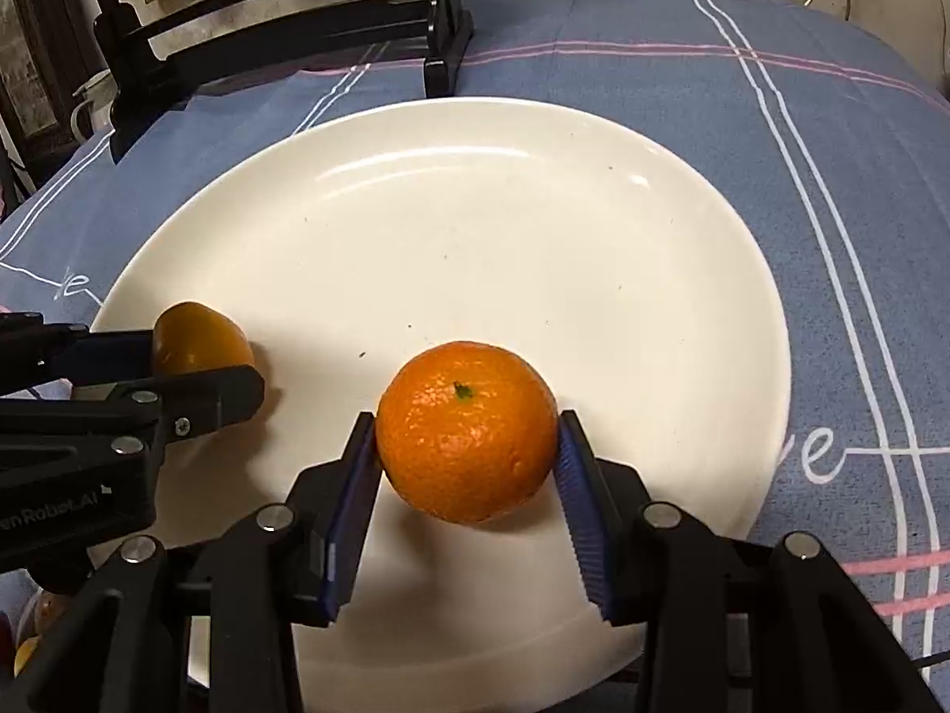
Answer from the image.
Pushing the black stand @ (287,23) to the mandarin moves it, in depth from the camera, closer
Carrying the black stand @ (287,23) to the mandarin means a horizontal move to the right in the frame.
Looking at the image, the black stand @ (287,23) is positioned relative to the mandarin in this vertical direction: up.
